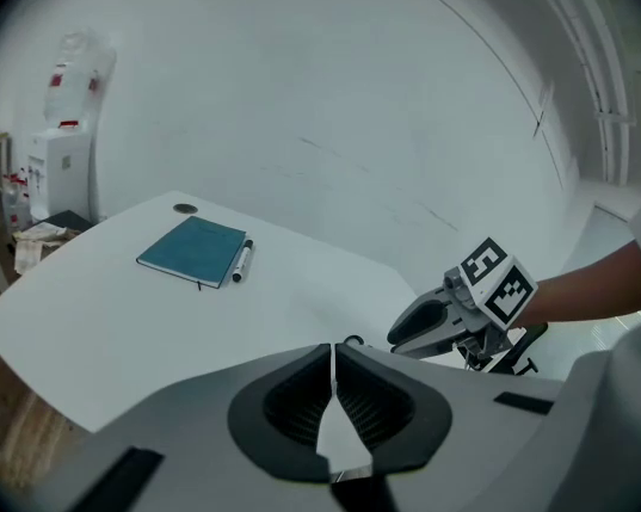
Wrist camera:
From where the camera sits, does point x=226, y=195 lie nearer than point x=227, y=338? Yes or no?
no

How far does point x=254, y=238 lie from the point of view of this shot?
46.8 centimetres

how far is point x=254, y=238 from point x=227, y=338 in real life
30.6 centimetres

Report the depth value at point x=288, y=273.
39.5 centimetres

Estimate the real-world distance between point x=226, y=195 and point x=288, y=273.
55.9 centimetres

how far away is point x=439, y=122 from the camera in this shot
63.0 centimetres

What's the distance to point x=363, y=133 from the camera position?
65.5 centimetres

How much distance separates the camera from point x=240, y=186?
71.2 centimetres

